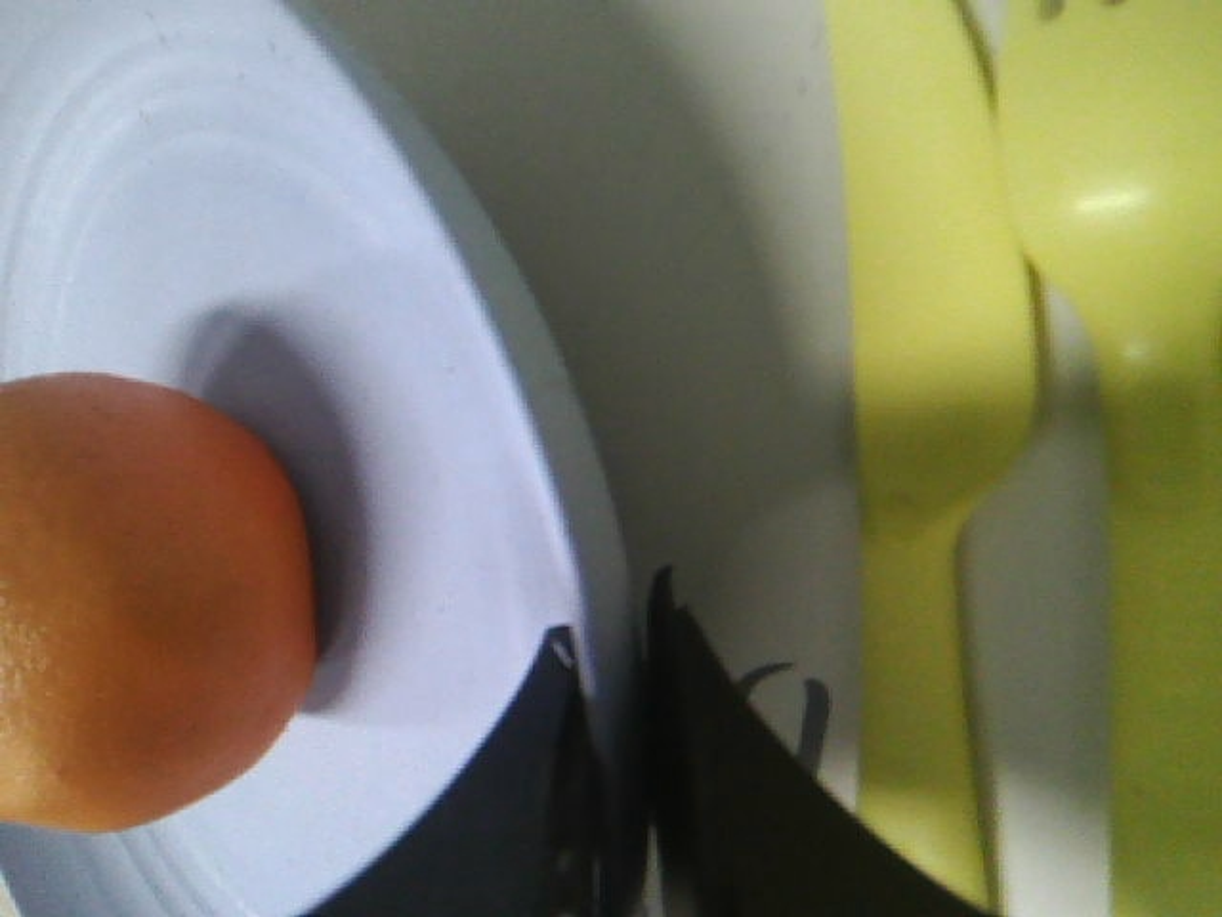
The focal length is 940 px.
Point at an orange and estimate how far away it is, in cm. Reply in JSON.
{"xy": [159, 600], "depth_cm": 13.0}
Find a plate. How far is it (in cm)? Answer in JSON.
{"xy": [235, 228], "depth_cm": 15.6}
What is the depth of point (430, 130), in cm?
17.4
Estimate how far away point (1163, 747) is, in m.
0.10
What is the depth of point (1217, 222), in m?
0.10
